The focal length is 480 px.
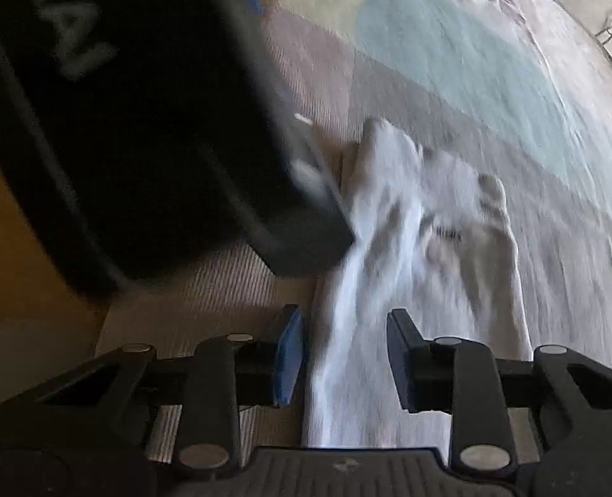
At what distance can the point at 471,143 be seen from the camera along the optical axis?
0.953 feet

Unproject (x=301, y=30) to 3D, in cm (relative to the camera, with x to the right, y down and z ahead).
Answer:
(-0.4, -12.3, 25.1)

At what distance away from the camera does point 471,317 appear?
8.17 inches

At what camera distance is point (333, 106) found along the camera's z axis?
23.5cm

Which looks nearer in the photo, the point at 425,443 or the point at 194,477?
the point at 194,477

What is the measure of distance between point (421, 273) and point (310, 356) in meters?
0.068

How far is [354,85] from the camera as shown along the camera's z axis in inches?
9.93

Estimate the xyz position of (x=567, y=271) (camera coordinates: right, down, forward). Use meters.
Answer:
(0.173, 0.018, 0.284)

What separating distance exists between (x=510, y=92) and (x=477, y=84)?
51 mm

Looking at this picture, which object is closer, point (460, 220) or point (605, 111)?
point (460, 220)

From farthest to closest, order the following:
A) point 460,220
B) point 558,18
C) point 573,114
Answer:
point 558,18 → point 573,114 → point 460,220

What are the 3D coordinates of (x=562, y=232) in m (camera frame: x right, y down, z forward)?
(0.181, -0.009, 0.304)

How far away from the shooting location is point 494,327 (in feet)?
0.690

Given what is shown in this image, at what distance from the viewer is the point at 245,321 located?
0.530ft

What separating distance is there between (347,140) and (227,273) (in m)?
0.099

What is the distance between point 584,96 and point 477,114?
0.316m

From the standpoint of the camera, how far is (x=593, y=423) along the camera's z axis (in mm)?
59

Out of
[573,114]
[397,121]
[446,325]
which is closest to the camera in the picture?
[446,325]

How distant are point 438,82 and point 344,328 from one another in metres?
0.209

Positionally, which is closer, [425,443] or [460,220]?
[425,443]

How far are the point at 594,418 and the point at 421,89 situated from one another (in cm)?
26.4

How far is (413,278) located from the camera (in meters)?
0.200

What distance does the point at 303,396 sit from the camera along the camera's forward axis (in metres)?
0.157
